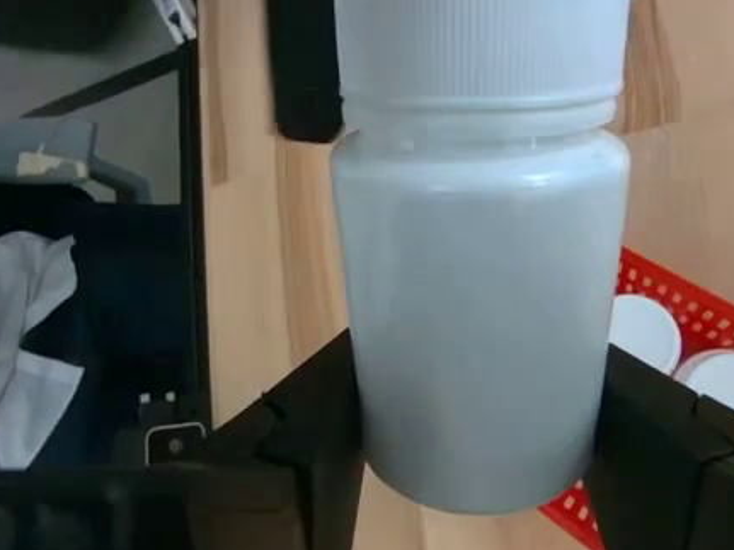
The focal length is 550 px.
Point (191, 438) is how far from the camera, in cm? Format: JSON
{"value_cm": 35.7}

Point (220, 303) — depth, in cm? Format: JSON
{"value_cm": 39.0}

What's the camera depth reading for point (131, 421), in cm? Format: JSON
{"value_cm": 34.7}

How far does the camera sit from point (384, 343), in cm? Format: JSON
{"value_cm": 7.1}

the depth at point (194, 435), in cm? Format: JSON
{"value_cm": 36.0}

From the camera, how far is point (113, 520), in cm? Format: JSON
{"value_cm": 3.8}

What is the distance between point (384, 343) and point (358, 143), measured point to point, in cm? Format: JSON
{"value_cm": 2.5}

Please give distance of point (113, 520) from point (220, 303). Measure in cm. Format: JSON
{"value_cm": 36.1}

